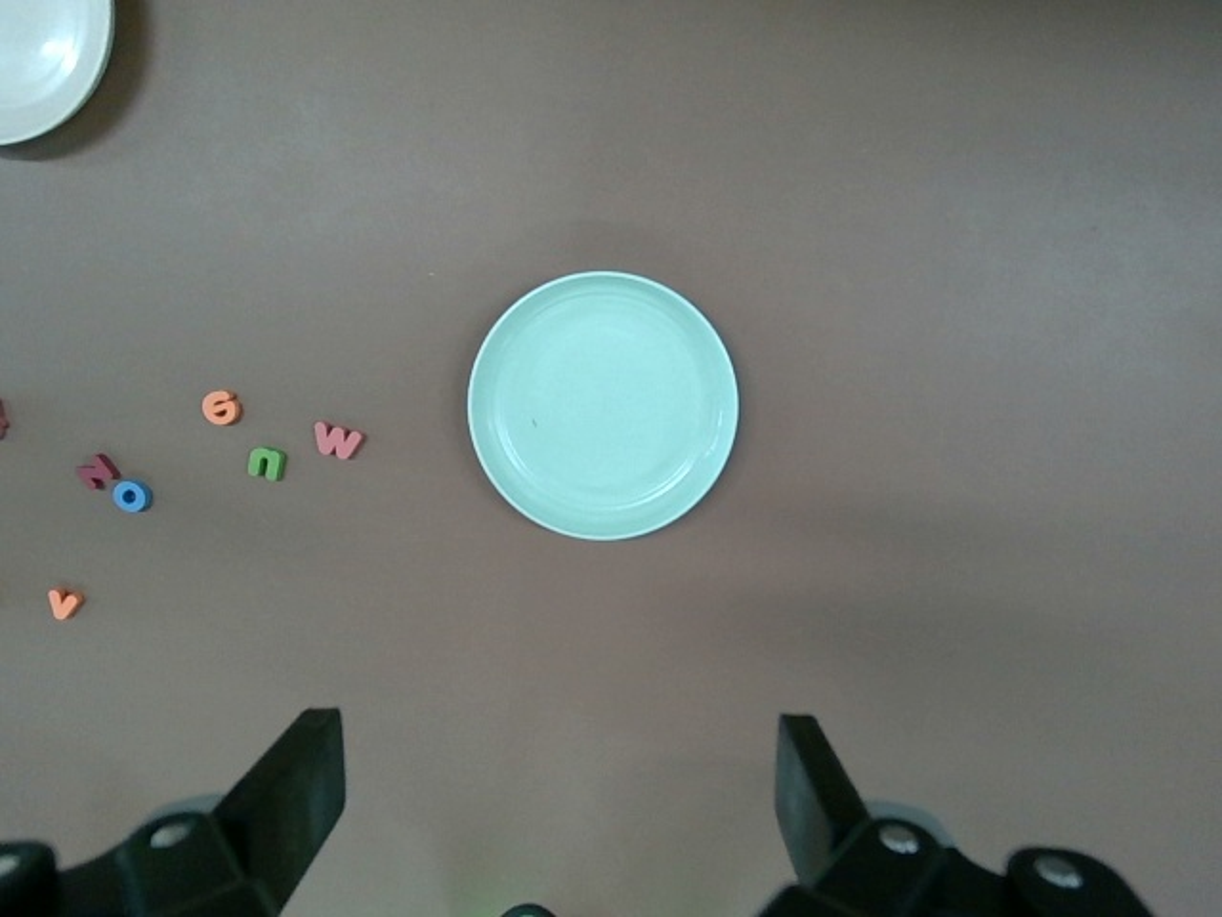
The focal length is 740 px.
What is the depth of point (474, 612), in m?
0.606
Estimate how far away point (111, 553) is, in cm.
59.7
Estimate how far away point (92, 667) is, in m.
0.619
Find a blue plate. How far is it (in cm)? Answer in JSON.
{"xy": [604, 392], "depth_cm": 56.4}
